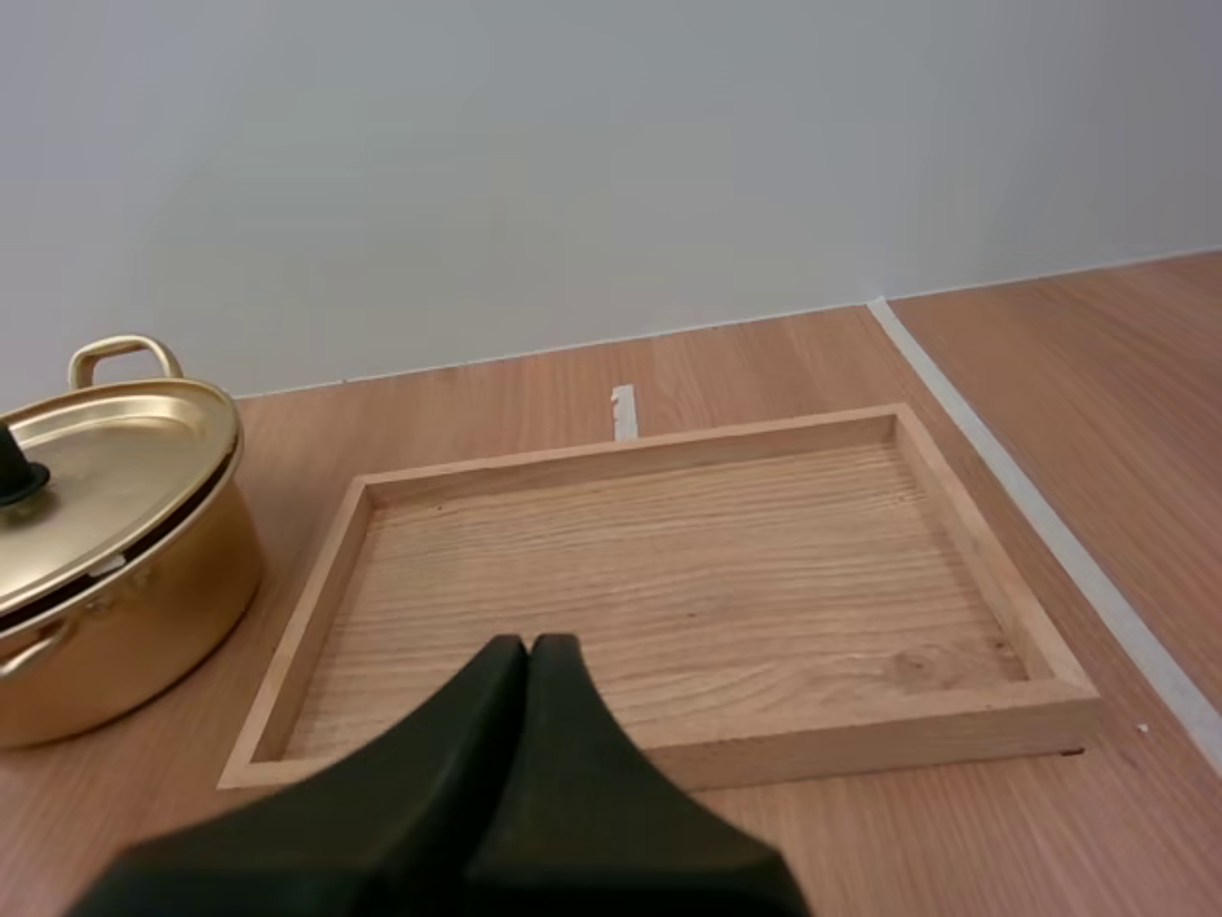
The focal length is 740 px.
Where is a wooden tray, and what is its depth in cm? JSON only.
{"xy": [669, 747], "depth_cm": 21.5}
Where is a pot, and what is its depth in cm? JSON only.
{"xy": [105, 554], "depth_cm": 24.6}
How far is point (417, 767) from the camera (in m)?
0.07
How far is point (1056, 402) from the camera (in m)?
0.36
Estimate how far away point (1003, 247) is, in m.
0.45
